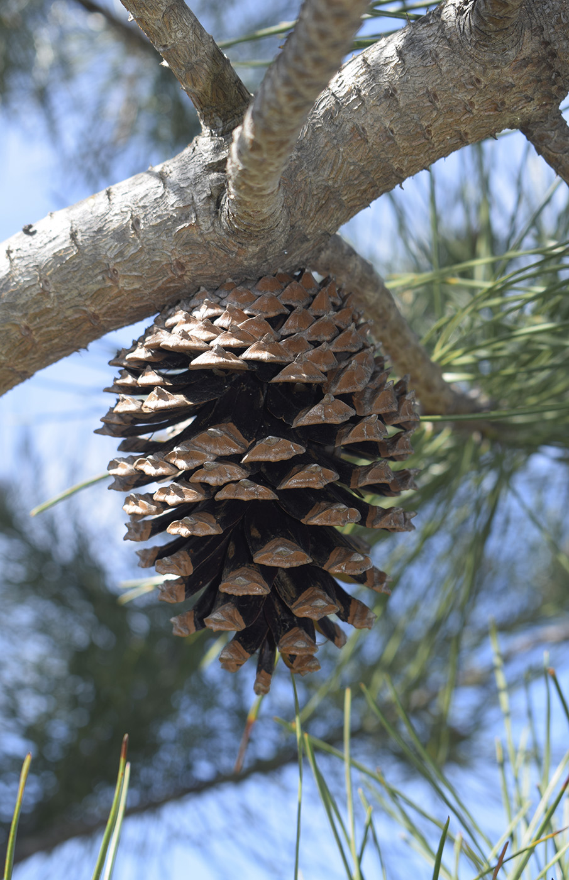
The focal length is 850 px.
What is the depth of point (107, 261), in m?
0.252
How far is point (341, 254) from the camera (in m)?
0.281
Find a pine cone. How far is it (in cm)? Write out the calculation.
Pixel: (259, 461)
Opposite edges: (253, 281), (267, 690)
Size in the image = sqrt((267 - 253)**2 + (690 - 281)**2) = 409 px
Physical size ~ 12.0 cm
Depth = focal length * physical size / size in the image = 850 * 12.0 / 409 = 24.9 cm
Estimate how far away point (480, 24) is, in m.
0.235
